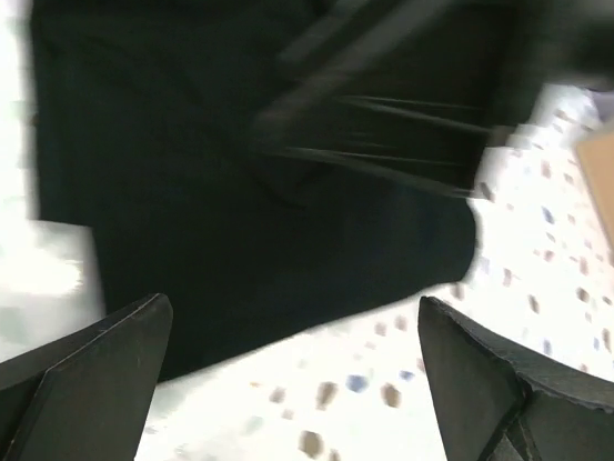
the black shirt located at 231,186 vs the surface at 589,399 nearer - the surface at 589,399
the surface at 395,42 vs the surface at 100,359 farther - the surface at 395,42
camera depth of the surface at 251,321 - 9.3 in
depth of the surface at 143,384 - 4.9 in
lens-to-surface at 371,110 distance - 5.6 in
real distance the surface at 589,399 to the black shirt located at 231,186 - 8.1 in
